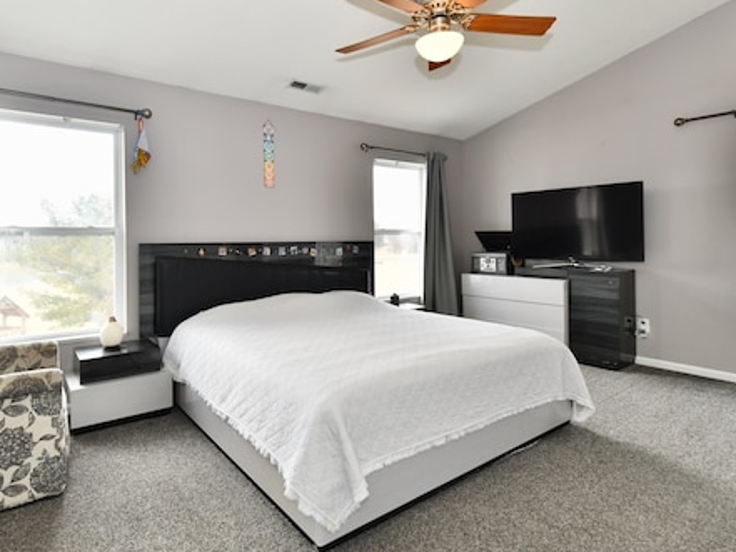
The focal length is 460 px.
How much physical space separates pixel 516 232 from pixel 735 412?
2.44 metres

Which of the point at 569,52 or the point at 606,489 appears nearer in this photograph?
the point at 606,489

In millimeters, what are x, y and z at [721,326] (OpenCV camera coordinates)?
(2951, 405, 4122)

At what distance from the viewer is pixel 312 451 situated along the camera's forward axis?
1795 millimetres

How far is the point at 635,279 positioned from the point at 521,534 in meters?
3.35

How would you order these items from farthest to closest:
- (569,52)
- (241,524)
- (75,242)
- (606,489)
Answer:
(569,52) → (75,242) → (606,489) → (241,524)

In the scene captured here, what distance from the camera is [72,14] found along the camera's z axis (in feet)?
8.53

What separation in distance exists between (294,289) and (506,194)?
2879 mm

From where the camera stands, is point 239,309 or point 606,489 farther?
point 239,309

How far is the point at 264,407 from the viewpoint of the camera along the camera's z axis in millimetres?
2085

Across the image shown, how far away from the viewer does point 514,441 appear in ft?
8.89

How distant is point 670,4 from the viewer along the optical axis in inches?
148

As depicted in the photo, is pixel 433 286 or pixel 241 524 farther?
pixel 433 286

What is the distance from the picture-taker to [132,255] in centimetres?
339

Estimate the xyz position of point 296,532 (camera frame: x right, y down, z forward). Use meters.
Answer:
(-0.31, 1.08, 1.97)

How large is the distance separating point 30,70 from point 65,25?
18.9 inches

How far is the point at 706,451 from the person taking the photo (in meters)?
2.83

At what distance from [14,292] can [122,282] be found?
687 millimetres

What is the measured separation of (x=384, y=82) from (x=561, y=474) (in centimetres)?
335

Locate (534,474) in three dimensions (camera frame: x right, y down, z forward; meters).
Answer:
(0.85, 1.02, 2.51)

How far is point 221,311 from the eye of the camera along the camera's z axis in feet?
10.8

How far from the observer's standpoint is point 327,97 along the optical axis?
4172mm

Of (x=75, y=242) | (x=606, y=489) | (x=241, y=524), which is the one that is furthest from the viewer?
(x=75, y=242)
